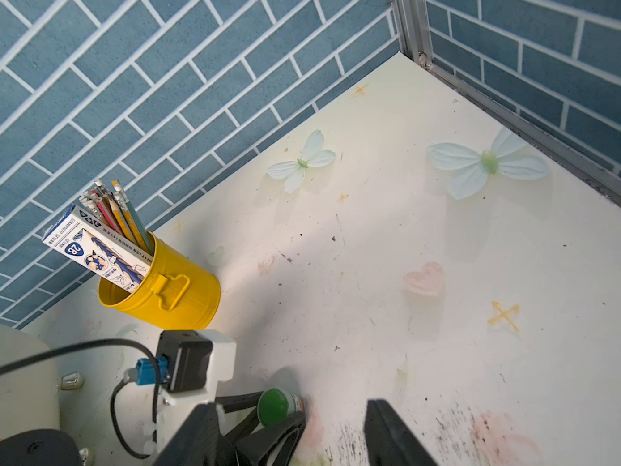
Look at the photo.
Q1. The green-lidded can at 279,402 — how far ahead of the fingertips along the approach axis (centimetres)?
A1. I'd say 11.6 cm.

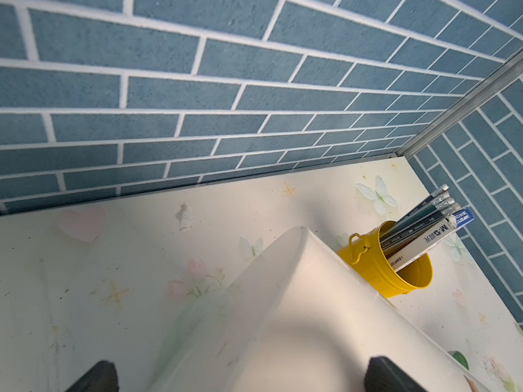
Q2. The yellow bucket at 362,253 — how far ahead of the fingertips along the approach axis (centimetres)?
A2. I'd say 24.7 cm.

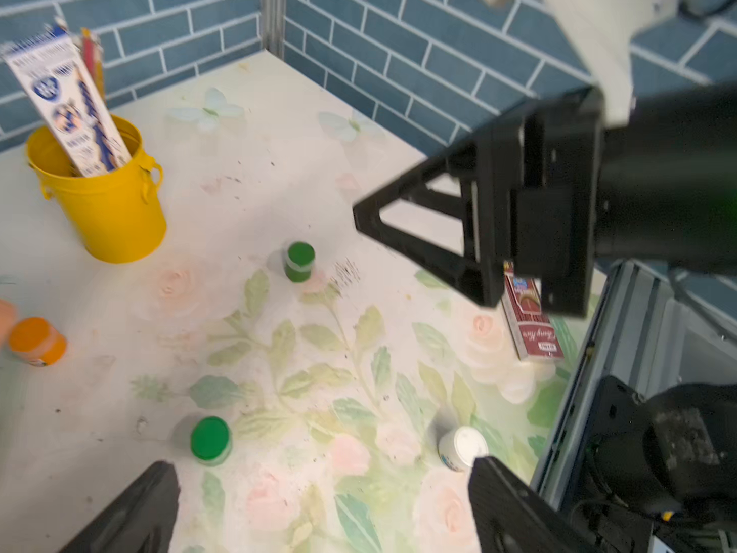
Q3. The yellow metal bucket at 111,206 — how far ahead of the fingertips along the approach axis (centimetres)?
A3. I'd say 25.5 cm.

